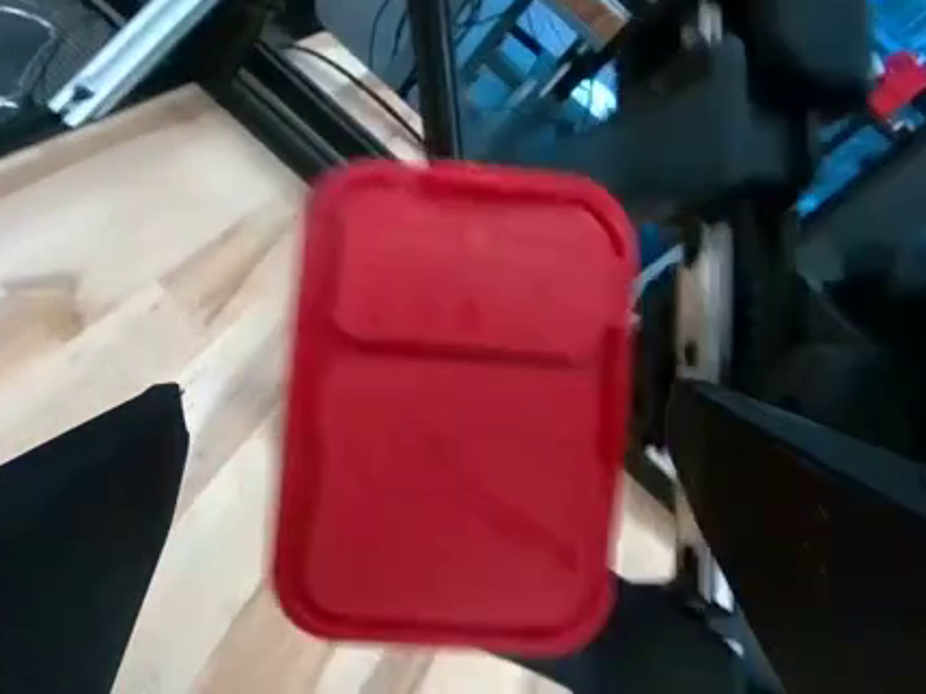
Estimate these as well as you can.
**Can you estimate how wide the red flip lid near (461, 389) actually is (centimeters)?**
4.7 cm.

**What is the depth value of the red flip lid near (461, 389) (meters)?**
0.097 m.

